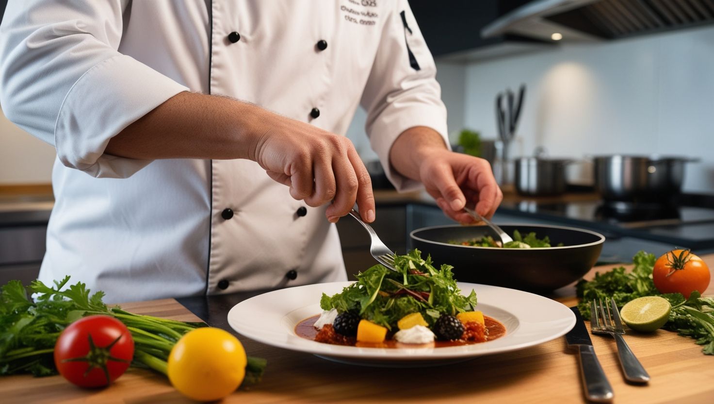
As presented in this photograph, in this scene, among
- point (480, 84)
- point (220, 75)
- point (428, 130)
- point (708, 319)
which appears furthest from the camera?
point (480, 84)

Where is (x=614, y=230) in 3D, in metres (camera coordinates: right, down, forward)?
(0.84, 0.09, 2.08)

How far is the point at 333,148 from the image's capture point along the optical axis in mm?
807

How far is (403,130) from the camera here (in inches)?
57.4

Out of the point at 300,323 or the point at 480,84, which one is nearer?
the point at 300,323

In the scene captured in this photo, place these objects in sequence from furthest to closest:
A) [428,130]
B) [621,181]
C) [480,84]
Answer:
[480,84]
[621,181]
[428,130]

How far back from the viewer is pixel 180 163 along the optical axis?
3.78 feet

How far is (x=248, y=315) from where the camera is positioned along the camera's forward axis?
785mm

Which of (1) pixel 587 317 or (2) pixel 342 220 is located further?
(2) pixel 342 220

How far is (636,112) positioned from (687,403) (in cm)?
251

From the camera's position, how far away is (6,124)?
121 inches

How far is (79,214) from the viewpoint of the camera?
1.19 metres

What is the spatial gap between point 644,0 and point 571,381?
2.39 metres

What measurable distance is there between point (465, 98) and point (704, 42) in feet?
5.45

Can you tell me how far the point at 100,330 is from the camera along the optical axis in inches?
24.5

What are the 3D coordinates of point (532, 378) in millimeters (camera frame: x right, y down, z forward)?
(188, 188, 687)

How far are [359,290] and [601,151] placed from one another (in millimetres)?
2576

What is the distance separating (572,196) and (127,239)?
2.40m

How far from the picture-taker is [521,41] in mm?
3105

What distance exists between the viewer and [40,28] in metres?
0.91

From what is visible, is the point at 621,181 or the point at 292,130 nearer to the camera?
the point at 292,130

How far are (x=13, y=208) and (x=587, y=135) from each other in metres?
2.55

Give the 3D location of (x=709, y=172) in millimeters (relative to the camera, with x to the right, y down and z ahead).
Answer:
(1420, -118, 2588)
